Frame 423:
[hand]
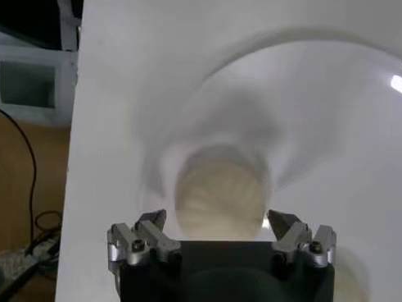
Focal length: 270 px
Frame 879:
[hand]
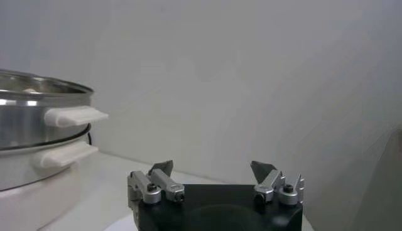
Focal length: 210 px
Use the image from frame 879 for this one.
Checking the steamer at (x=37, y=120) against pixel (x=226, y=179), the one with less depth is the steamer at (x=37, y=120).
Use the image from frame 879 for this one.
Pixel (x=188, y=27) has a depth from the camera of 584 millimetres.
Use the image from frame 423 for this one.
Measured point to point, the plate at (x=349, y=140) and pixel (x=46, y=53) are 817 millimetres apart.
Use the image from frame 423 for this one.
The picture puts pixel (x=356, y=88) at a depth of 241 millimetres.
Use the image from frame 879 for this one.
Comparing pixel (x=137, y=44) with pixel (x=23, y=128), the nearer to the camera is pixel (x=23, y=128).
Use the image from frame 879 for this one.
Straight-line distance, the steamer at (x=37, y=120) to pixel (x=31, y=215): 144 millimetres.
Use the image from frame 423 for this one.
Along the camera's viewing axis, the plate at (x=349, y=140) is 252 millimetres out.
